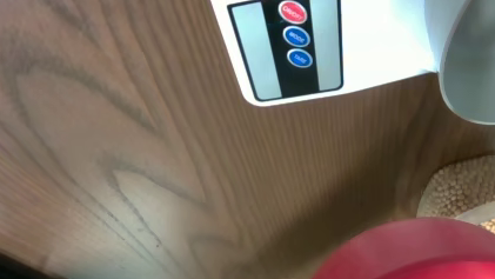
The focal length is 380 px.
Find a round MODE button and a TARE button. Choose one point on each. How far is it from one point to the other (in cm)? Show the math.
Round MODE button: at (295, 34), depth ≈ 20.3 cm
TARE button: at (292, 12), depth ≈ 19.2 cm
Offset in the image plane ≈ 0.7 cm
Depth offset = 20.3 − 19.2 = 1.1 cm
Total distance = √(offset in the image plane² + depth offset²) = √(0.7² + 1.1²) = 1.3 cm
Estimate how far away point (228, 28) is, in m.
0.197
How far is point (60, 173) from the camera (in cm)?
27.5
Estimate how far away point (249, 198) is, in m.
0.357
